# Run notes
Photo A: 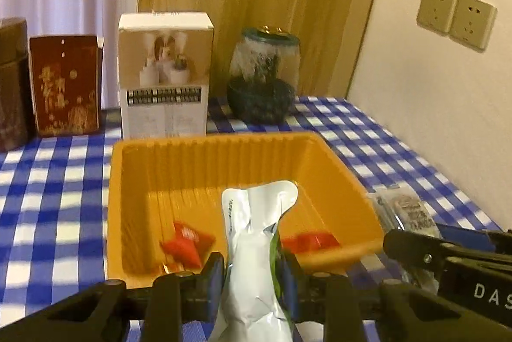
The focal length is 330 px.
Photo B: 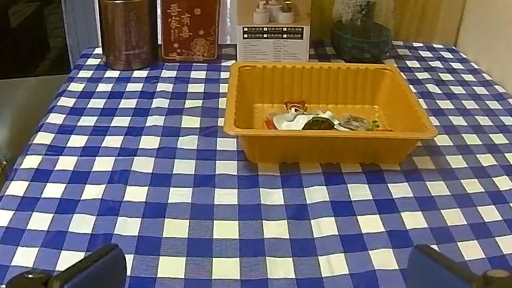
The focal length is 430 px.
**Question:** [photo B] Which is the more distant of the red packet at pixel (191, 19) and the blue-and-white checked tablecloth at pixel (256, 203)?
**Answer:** The red packet is more distant.

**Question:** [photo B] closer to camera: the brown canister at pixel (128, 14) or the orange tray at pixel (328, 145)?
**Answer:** The orange tray is closer.

